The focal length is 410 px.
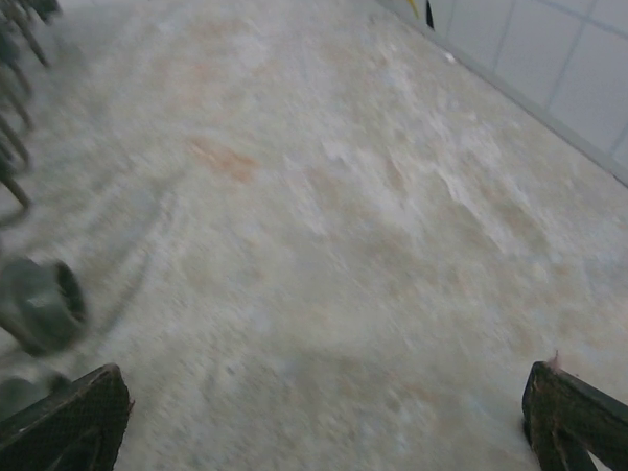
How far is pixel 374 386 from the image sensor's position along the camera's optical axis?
13.6 cm

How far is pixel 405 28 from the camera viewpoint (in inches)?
13.04

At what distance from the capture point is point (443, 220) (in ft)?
0.61

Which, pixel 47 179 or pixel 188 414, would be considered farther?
pixel 47 179

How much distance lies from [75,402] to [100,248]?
0.12 metres

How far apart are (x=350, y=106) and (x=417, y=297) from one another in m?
0.14

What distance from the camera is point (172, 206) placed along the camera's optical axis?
0.656 ft

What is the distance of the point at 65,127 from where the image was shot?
25.1cm

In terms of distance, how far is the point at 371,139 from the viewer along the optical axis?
0.755 feet

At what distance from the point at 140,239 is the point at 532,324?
16.7 cm

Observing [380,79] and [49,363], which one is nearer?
[49,363]

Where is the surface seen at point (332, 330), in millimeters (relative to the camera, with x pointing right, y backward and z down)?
(7, -151, 35)

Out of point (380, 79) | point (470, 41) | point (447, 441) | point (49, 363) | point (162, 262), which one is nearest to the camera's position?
point (447, 441)

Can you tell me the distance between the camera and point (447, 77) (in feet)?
0.90

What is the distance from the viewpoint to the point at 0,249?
0.608 feet

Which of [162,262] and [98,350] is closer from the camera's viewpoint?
[98,350]

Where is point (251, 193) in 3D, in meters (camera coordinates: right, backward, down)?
(-0.031, -0.203, -0.021)

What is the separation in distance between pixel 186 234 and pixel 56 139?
12.5cm

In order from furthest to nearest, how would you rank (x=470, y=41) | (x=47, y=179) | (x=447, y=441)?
(x=470, y=41) > (x=47, y=179) > (x=447, y=441)

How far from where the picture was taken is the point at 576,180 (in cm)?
20.1

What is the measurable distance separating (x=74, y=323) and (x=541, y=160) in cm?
22.7

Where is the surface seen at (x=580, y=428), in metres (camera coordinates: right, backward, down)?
(0.049, -0.073, 0.035)

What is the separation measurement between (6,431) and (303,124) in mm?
207
